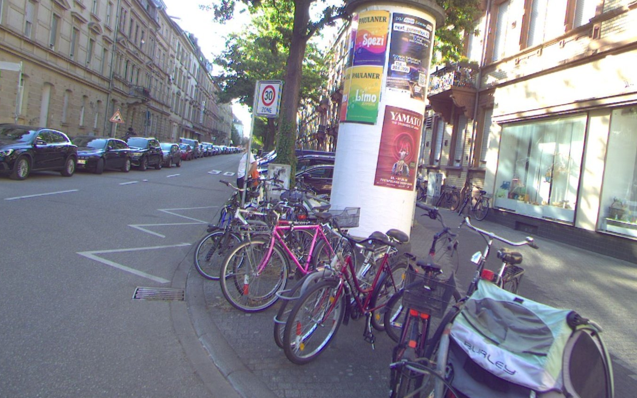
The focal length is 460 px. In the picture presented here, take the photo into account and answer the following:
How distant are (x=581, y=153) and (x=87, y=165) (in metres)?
16.9

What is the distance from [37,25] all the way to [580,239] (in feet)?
91.8

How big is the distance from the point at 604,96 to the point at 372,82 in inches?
256

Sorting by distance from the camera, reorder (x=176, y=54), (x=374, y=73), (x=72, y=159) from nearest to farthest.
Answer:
(x=374, y=73)
(x=72, y=159)
(x=176, y=54)

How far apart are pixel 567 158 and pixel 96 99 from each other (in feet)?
111

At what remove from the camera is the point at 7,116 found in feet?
80.6

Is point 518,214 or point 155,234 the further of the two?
point 518,214

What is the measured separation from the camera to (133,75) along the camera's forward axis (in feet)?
147

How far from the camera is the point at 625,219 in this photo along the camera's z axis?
30.8ft

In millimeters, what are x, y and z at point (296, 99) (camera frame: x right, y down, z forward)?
(-571, -2655, 12745)

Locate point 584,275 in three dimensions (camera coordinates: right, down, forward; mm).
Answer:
(4550, 1259, 7508)

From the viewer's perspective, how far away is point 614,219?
9.46m

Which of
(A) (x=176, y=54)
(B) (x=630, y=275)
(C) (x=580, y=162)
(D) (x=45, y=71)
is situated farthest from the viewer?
(A) (x=176, y=54)

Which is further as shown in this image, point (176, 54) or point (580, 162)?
point (176, 54)

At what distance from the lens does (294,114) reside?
12.8 meters

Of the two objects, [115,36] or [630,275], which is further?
[115,36]

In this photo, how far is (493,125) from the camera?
1500 cm

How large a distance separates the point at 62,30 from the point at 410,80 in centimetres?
2884

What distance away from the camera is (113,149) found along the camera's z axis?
802 inches

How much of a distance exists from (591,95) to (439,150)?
34.5ft

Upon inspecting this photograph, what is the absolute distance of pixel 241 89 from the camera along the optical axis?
33.4 meters

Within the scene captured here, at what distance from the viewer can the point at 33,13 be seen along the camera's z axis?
2589 centimetres

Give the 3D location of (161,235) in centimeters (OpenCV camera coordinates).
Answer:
(-265, 60, 833)
